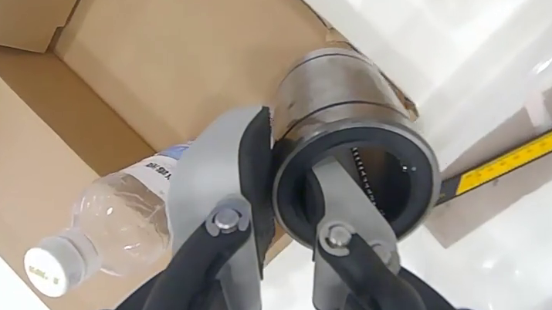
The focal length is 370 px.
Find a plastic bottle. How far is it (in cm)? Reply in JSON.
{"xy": [119, 231], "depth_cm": 21.2}
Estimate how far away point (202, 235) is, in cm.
9.2
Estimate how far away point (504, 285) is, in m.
0.311
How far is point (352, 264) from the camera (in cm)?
8.6
